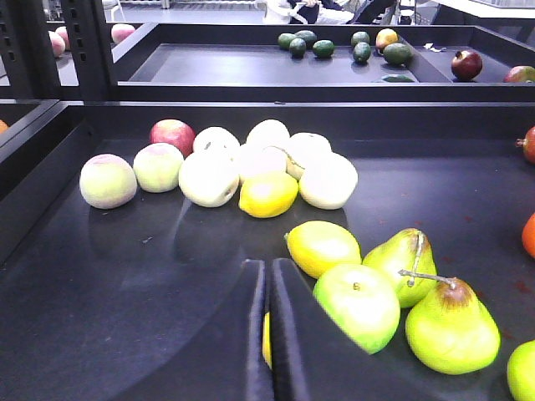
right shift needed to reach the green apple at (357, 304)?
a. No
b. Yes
b
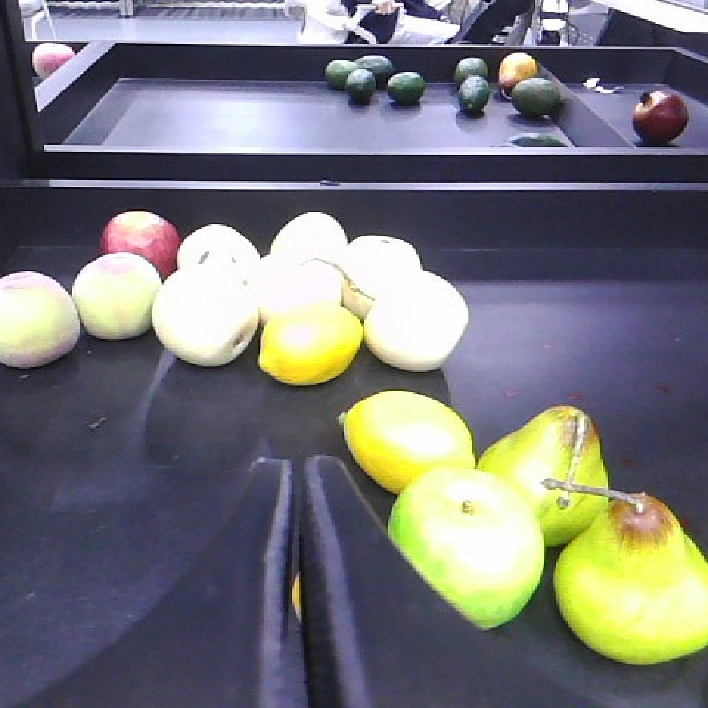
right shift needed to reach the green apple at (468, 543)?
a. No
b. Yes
b
